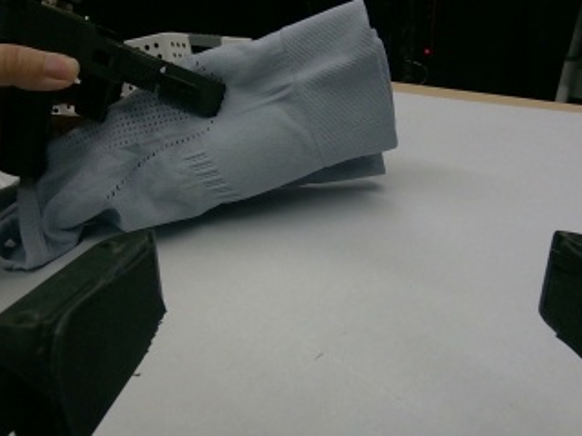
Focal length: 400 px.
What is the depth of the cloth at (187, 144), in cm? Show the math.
Real span ≈ 26.8 cm
Endpoints: (14, 203), (388, 77)
Span in pixels = sqrt((388 - 14)^2 + (203 - 77)^2) = 395 px
Depth = focal length * real span / span in pixels = 400 * 26.8 / 395 = 27.1 cm
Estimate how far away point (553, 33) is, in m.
1.378
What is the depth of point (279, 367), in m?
0.190
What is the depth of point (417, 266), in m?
0.240
